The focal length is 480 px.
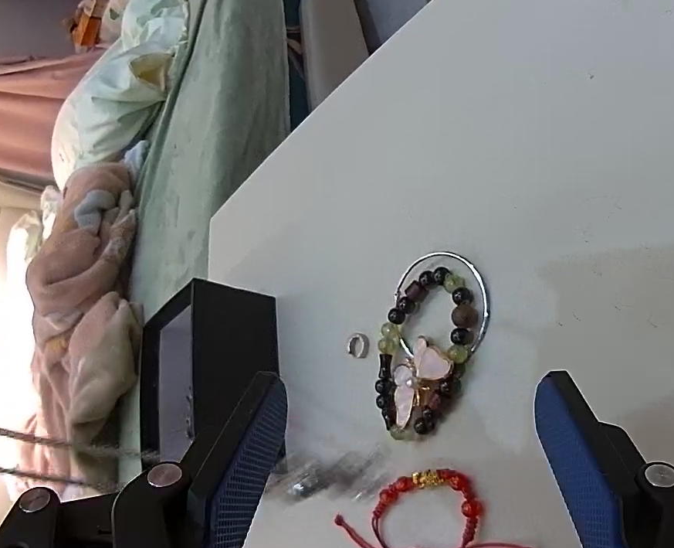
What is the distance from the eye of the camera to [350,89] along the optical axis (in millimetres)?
293

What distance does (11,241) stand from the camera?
185.5 cm

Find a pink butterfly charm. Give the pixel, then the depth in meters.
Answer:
(421, 372), 0.197 meters

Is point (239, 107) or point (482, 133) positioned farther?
point (239, 107)

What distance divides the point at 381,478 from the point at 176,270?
1.151 feet

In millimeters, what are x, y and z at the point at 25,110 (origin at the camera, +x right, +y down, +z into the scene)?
(-1435, -700, 1713)

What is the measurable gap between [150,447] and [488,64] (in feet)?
1.053

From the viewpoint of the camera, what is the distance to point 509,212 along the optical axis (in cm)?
17.9

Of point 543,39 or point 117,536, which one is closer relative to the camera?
point 117,536

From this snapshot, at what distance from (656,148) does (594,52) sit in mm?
53

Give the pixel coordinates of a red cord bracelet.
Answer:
(428,513)

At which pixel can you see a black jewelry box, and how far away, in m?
(215, 355), 0.264 m

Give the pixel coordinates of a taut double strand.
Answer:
[20,434]

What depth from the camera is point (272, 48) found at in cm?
67.0

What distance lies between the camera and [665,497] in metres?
0.060

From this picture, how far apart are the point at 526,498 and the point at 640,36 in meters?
0.179

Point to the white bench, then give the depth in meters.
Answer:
(670, 131), 0.127 meters

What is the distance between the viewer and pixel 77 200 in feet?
2.112

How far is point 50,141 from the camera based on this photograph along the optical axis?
6.212ft

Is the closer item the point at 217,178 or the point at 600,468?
the point at 600,468

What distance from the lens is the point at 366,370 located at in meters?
0.227

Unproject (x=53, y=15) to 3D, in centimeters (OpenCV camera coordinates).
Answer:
(-149.5, -126.4, 183.4)

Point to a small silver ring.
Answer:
[357,345]
